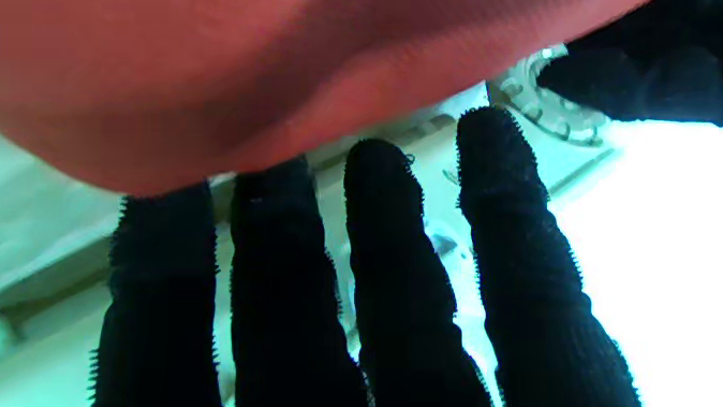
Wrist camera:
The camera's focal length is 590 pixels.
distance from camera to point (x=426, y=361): 10 centimetres
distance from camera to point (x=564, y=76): 19 centimetres
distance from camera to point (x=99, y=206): 16 centimetres
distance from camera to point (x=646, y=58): 18 centimetres
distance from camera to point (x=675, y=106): 18 centimetres
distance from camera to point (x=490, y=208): 11 centimetres
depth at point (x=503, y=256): 10 centimetres
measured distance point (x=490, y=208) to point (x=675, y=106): 11 centimetres
